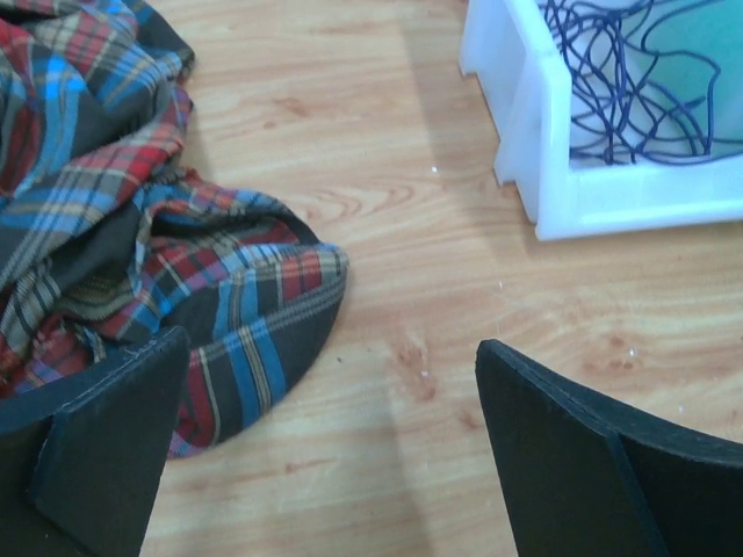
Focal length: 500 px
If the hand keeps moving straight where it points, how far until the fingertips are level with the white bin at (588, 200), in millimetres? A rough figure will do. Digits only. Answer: 86
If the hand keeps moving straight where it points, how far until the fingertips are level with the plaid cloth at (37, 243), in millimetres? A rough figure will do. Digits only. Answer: 43
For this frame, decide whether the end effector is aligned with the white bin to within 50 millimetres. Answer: no
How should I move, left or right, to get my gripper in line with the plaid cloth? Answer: left
